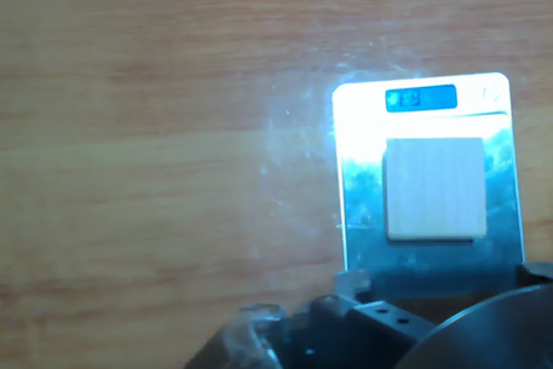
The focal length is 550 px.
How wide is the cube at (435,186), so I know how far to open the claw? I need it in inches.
About 1.9 inches.
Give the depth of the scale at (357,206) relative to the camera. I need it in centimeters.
I'd estimate 32.4 centimeters.
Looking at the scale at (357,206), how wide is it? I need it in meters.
I'd put it at 0.104 meters.
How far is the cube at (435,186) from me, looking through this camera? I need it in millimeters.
Maybe 269 millimeters.
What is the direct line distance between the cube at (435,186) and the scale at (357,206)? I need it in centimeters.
Approximately 6.7 centimeters.
